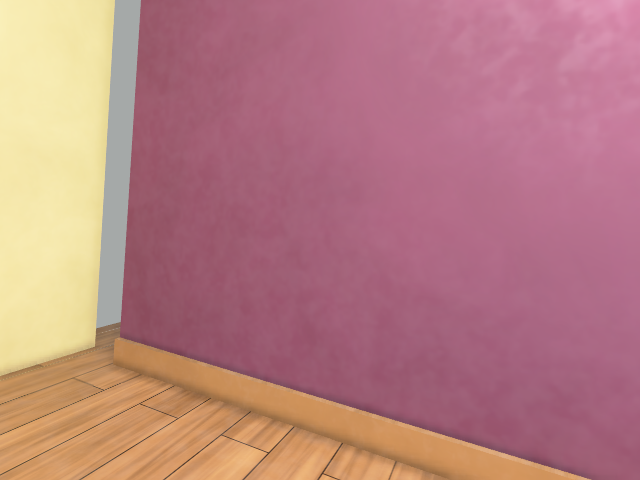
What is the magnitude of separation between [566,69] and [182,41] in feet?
3.408

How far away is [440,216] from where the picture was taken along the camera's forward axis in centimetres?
93.1

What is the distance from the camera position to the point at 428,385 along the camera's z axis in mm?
956

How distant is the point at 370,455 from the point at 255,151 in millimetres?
855

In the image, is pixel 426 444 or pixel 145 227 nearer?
pixel 426 444

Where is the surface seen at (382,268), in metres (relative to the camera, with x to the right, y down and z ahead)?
(0.156, 0.071, 0.990)

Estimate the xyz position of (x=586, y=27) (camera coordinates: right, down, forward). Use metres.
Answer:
(0.543, -0.433, 0.807)

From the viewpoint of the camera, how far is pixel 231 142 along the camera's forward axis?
1152 millimetres

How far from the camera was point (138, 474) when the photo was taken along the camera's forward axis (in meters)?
0.838

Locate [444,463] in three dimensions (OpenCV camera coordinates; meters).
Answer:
(0.291, 0.523, 0.928)

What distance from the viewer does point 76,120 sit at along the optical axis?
1.307m

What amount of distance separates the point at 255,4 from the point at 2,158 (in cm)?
83.8

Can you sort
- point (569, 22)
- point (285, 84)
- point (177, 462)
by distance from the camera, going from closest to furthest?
point (569, 22) < point (177, 462) < point (285, 84)

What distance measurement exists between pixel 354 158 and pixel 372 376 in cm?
55.7

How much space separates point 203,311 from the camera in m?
1.212

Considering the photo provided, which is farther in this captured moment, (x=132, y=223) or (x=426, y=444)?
(x=132, y=223)

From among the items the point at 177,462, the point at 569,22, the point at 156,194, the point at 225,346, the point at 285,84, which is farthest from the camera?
the point at 156,194

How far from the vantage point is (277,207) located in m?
1.100

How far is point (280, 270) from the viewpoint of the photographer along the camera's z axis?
1.103m

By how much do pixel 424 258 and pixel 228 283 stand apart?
0.573 metres

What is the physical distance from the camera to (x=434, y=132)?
930mm

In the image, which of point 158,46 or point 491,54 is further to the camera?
point 158,46

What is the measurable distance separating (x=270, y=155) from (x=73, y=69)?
0.749m
